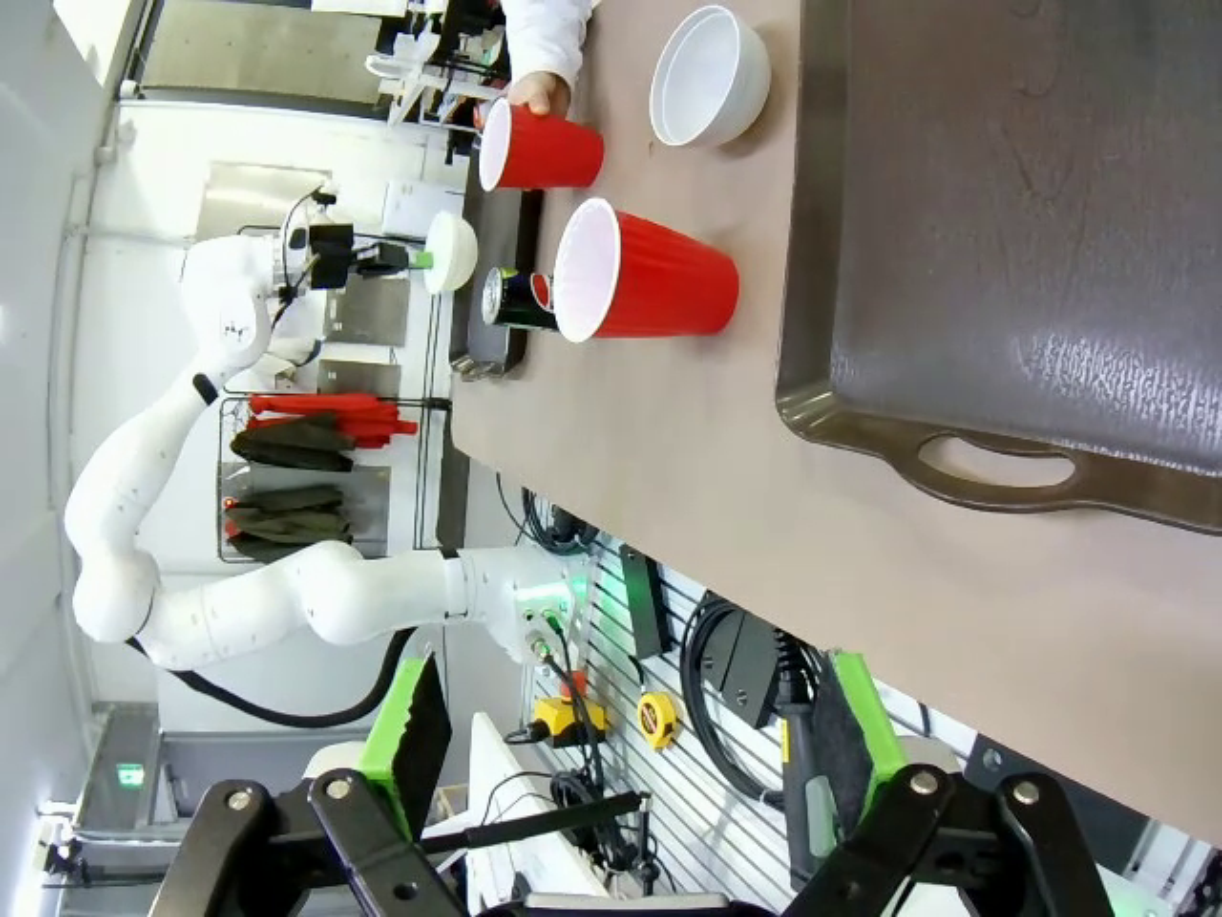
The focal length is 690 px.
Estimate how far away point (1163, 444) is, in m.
0.217
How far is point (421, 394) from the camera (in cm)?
411.2
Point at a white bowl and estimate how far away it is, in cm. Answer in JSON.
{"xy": [728, 106], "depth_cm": 40.5}
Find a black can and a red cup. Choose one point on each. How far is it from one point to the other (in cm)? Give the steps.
Black can: pixel (516, 297), depth ≈ 58.9 cm
Red cup: pixel (634, 277), depth ≈ 41.5 cm
Difference in the image plane ≈ 10.5 cm
Depth difference = 58.9 - 41.5 = 17.4 cm
Straight-line distance = sqrt(difference in the image plane^2 + depth difference^2) = sqrt(10.5^2 + 17.4^2) = 20.3 cm
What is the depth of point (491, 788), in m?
1.175
